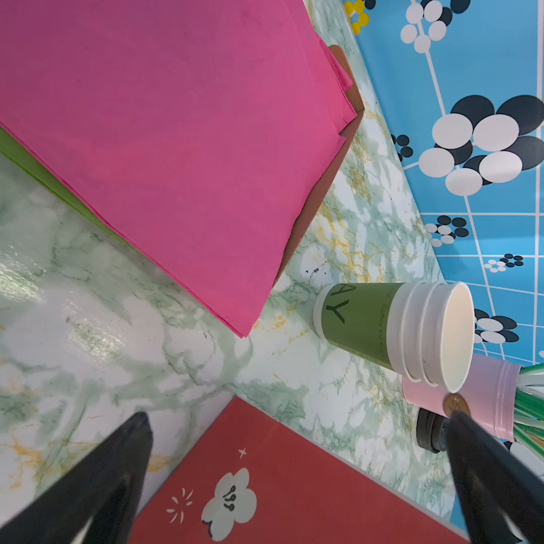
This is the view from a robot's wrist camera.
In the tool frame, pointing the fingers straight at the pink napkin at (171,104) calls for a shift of 6.6 centimeters left and 8.2 centimeters up.
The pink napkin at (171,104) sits 15.9 centimeters from the gripper's fingertips.
